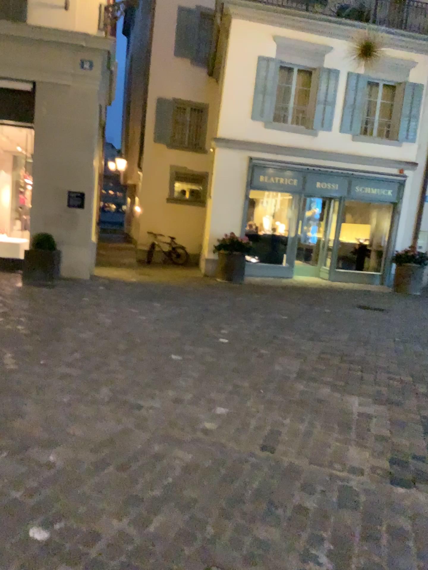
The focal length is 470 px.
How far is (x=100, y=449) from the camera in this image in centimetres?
250

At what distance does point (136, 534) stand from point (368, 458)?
1464 millimetres

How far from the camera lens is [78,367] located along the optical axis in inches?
148

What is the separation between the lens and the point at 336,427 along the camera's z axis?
3098 millimetres

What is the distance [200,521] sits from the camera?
6.58ft

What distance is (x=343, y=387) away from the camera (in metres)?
3.87

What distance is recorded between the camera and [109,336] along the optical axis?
4.69 metres

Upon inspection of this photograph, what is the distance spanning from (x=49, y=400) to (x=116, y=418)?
50 cm

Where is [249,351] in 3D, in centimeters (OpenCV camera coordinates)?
(35, 71, 459)

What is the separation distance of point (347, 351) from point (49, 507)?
3622mm

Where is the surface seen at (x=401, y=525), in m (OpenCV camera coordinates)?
(0.84, 1.11, 2.12)

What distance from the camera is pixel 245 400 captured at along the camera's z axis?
11.2 ft

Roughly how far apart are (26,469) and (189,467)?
2.58ft

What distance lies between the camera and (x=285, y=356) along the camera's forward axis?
4.58 meters

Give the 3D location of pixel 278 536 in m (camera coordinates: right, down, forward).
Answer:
(0.27, 1.07, 1.96)

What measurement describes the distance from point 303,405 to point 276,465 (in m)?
0.94

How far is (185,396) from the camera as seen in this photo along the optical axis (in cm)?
339
